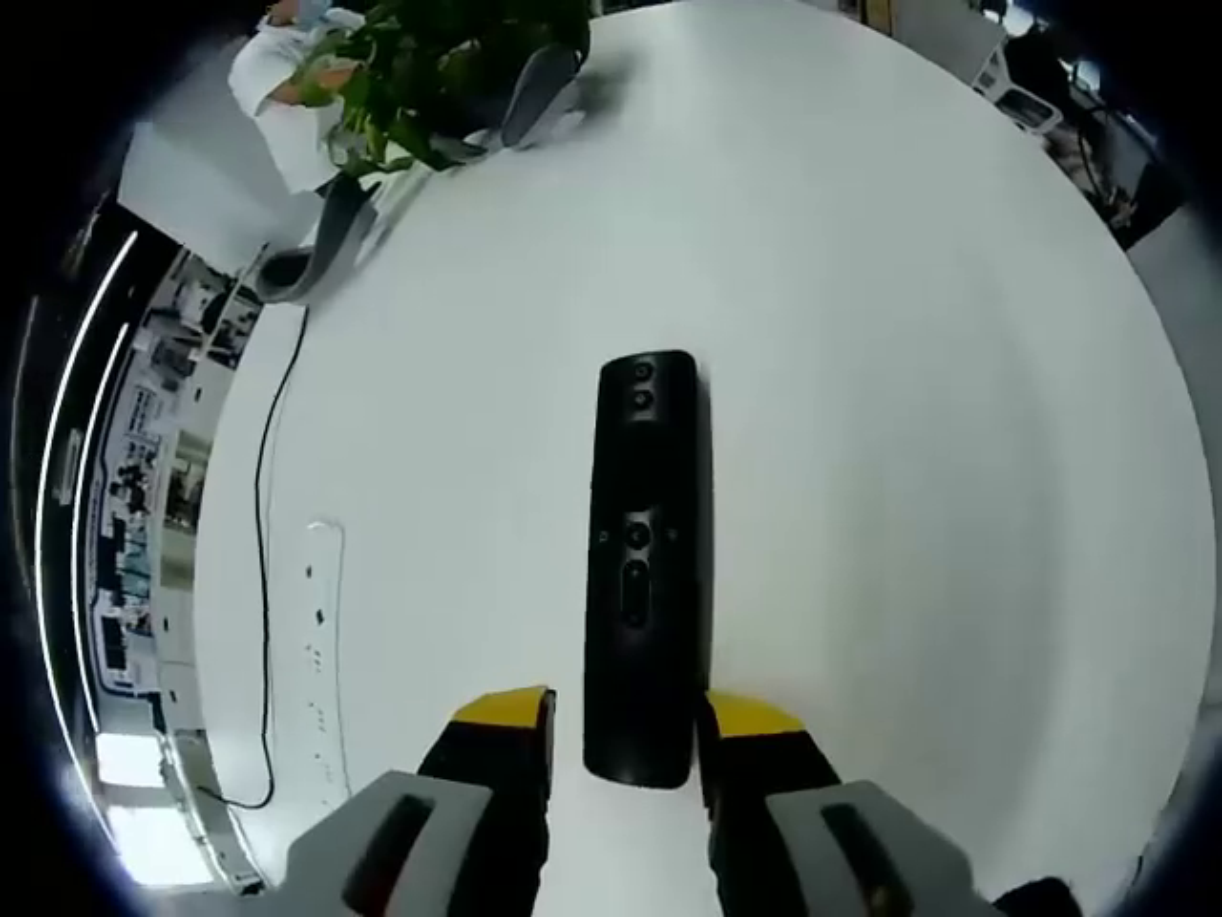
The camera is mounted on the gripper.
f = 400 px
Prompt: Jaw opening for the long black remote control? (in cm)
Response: 3.5

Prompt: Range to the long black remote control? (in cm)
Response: 12.3

